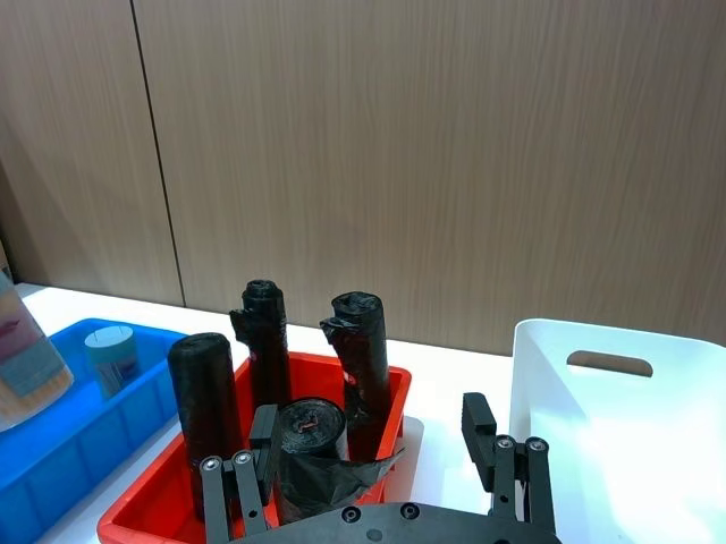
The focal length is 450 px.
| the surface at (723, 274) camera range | 49 centimeters |
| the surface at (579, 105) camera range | 48 centimeters |
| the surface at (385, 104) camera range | 54 centimeters |
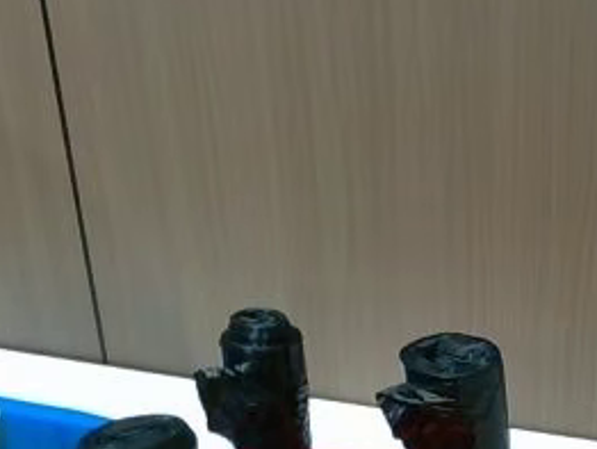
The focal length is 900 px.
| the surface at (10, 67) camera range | 74 centimeters |
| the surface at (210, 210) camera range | 70 centimeters |
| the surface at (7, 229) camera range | 79 centimeters |
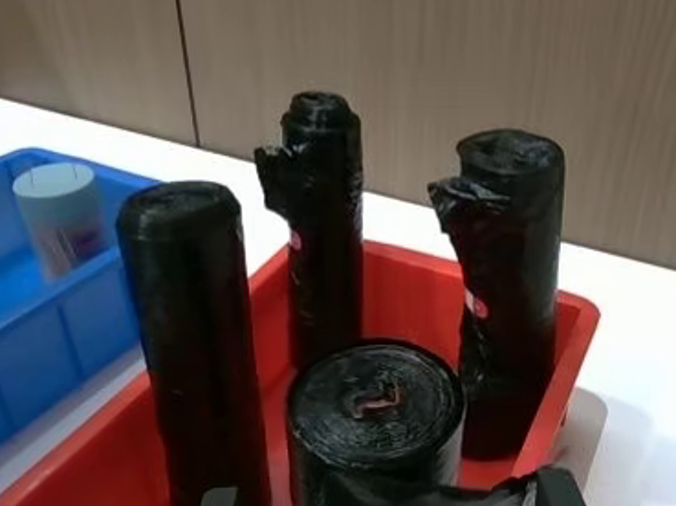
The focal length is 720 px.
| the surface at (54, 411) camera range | 41 centimeters |
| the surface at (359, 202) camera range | 37 centimeters |
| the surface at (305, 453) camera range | 17 centimeters |
